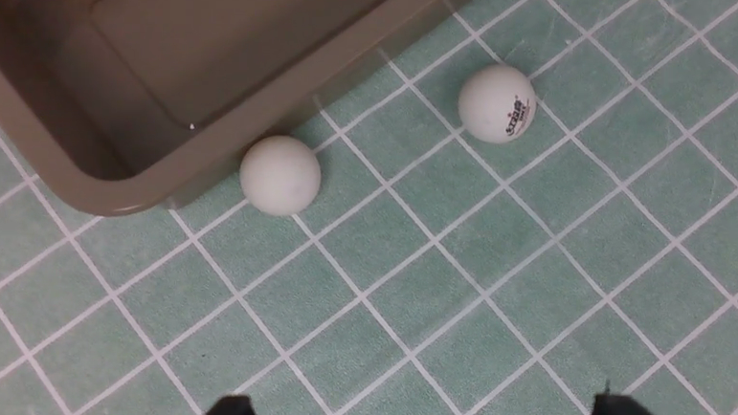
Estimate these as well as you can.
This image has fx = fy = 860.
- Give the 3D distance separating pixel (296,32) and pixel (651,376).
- approximately 0.265 m
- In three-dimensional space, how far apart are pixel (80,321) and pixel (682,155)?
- approximately 0.322 m
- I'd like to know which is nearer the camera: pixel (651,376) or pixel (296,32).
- pixel (651,376)
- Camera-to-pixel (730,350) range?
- approximately 0.419 m
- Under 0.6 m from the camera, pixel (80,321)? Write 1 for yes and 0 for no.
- 1
